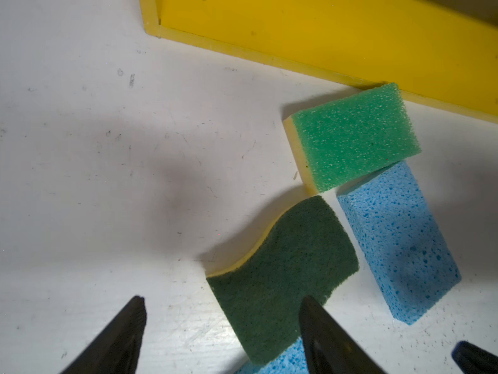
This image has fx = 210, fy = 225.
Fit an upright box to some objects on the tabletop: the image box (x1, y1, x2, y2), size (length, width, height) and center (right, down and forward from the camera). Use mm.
- light green sponge: [283, 83, 420, 195], [117, 65, 21], [91, -42, 208] mm

